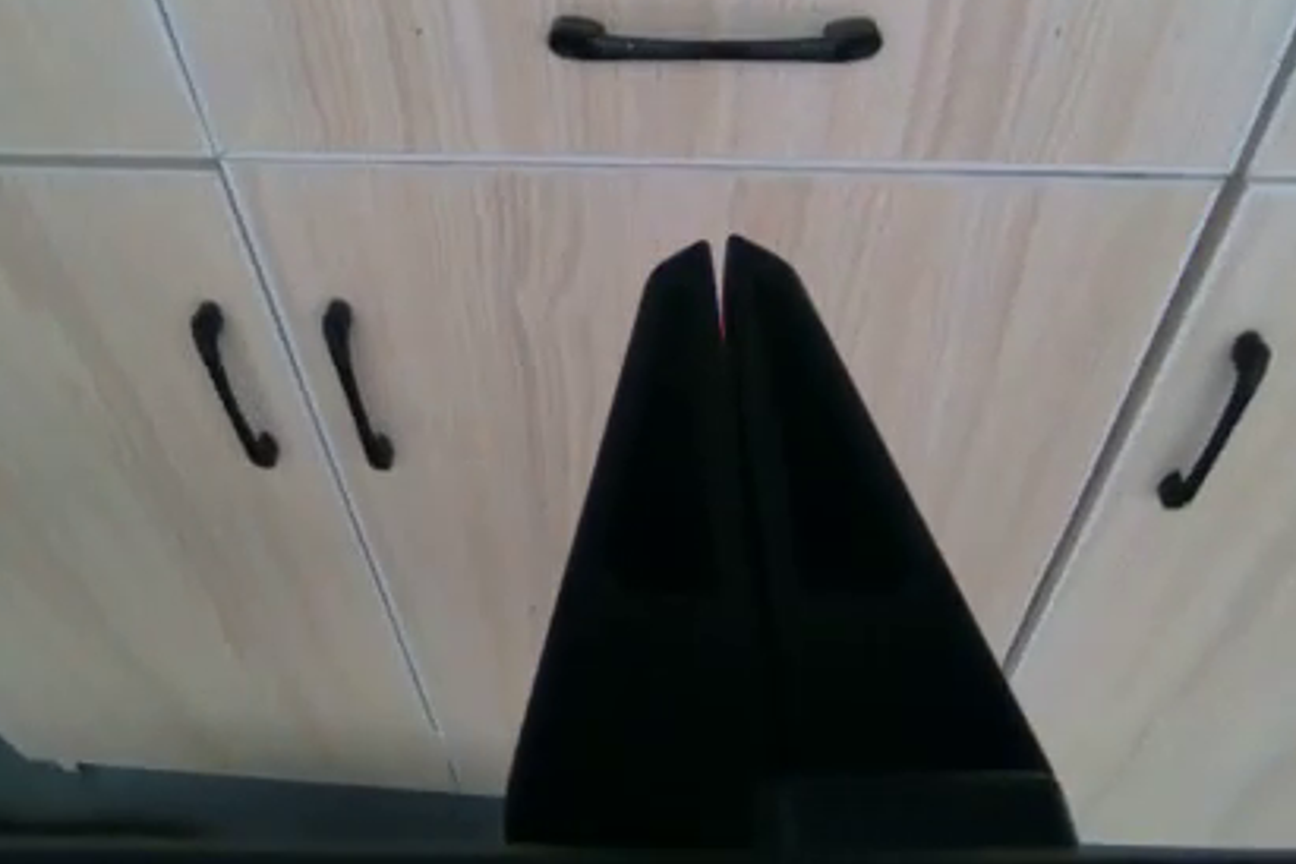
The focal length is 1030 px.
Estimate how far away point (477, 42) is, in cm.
32.5
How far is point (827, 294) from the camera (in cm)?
41.4
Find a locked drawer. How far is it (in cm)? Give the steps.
Position in the image: (890, 14)
Endpoints: (175, 18), (1294, 18)
Size in pixels = 1294 - 175 = 1119 px
Physical size ≈ 35.2 cm
Depth = focal length × physical size / size in pixels = 1030 × 35.2 / 1119 = 32.4 cm
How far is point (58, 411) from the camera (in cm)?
49.0
